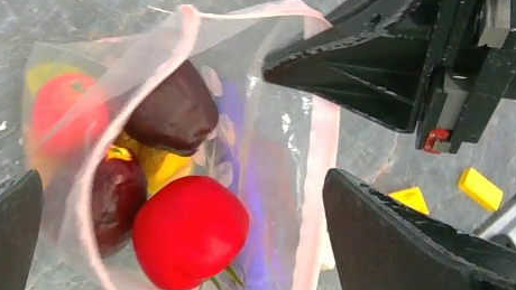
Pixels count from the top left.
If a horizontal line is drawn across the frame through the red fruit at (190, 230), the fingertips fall above it.
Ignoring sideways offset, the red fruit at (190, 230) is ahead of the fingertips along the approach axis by 2.2 inches.
